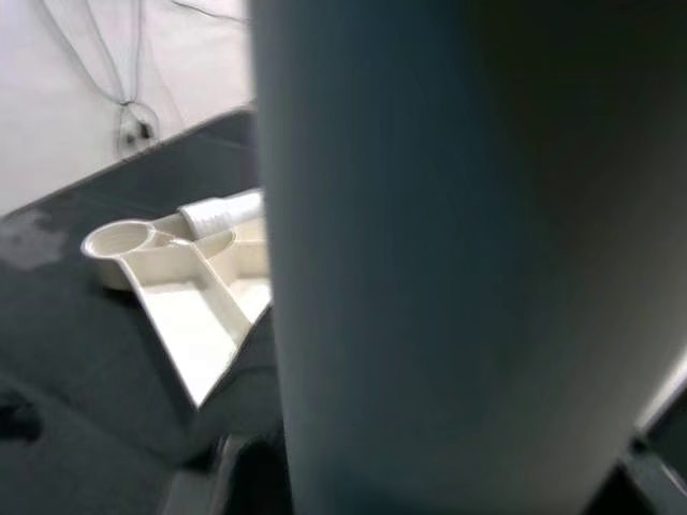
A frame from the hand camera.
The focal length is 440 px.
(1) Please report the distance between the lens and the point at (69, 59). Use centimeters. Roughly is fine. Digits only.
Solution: 81
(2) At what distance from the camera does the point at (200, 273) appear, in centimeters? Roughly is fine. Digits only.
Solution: 38
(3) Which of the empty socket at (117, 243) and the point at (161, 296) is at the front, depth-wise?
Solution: point at (161, 296)
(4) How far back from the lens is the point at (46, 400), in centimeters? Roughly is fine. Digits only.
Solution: 29
